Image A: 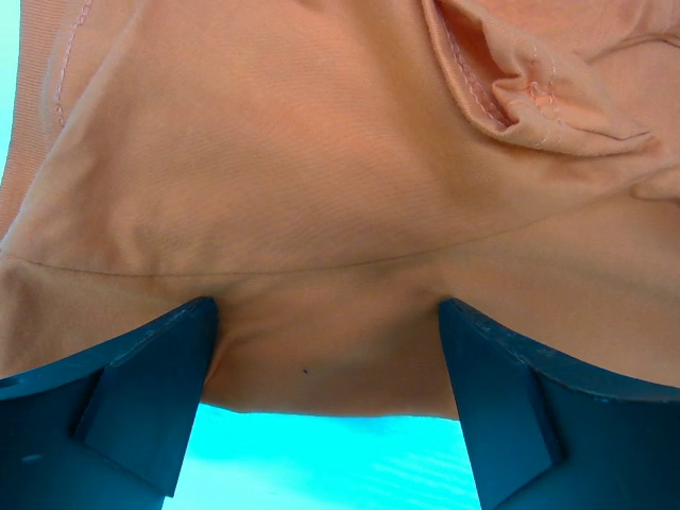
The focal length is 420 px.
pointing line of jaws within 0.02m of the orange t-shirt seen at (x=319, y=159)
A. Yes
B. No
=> B.
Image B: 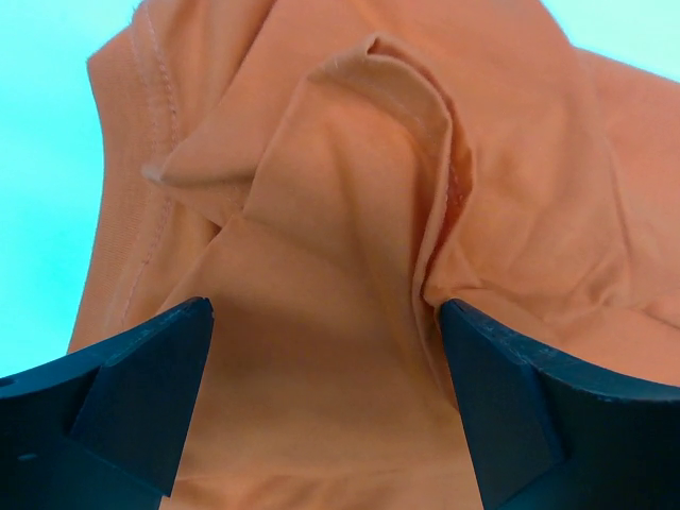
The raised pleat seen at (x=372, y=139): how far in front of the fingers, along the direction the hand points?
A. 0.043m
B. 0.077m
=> A.
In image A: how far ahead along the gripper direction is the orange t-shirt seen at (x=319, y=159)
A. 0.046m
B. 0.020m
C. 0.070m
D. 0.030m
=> D.
